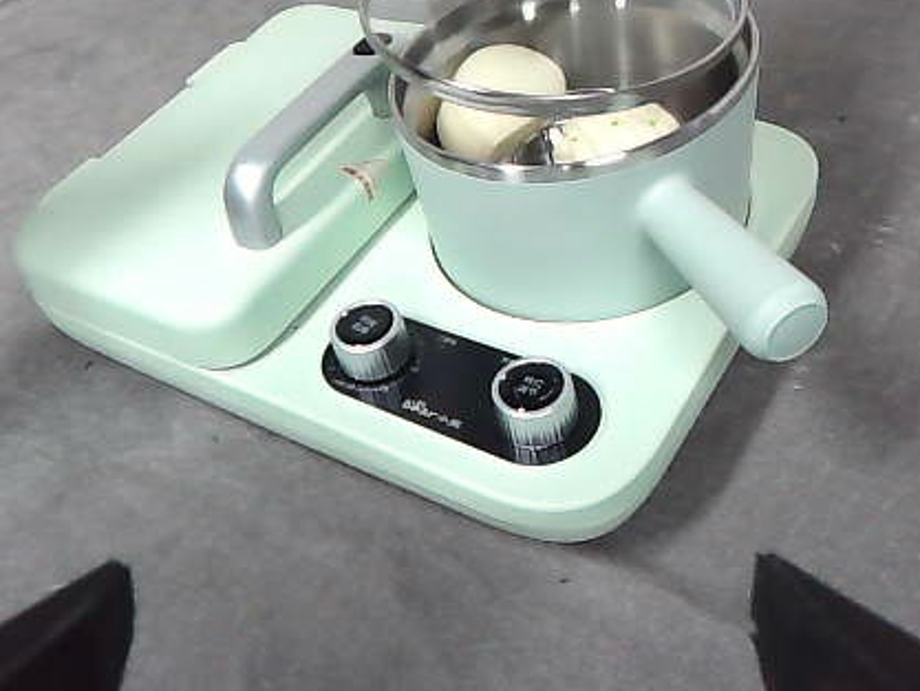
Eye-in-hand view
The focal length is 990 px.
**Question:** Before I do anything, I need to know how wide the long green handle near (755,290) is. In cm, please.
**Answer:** The long green handle near (755,290): about 2.7 cm.

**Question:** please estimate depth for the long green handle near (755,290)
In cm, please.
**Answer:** 35.0 cm, roughly.

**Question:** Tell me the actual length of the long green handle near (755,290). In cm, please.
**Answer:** I'd guess 8.6 cm.

